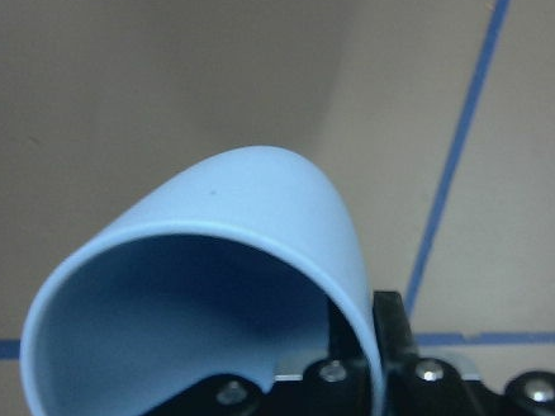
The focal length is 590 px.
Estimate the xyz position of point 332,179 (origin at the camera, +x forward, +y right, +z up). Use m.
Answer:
(0.305, 0.029, 0.015)

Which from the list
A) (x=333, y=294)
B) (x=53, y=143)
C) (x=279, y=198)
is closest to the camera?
(x=333, y=294)

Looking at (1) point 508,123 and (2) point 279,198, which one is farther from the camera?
(1) point 508,123

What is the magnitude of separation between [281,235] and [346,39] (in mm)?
173

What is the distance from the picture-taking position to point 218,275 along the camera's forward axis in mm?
226

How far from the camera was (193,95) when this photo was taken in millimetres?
251

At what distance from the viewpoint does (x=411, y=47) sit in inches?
11.58

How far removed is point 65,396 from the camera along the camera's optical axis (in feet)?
0.47

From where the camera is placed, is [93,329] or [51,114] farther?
[51,114]

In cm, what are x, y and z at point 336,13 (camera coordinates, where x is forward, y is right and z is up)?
(26.7, 2.7, 8.9)

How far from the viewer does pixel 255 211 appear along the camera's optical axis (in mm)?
132

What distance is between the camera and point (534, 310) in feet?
1.49

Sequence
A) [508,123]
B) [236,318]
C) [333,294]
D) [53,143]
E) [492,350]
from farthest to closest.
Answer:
[492,350], [508,123], [53,143], [236,318], [333,294]

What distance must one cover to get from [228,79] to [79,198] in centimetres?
7.9

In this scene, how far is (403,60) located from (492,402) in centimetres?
21.8

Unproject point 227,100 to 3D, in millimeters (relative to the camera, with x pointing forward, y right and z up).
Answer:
(259, -22, 47)

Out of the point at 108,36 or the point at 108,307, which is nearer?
the point at 108,307

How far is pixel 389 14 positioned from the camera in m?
0.28

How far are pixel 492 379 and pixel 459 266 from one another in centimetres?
13.4

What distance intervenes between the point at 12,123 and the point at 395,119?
18.2 centimetres

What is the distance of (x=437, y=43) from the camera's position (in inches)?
11.87

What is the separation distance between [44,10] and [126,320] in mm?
115

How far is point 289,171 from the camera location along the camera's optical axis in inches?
7.53
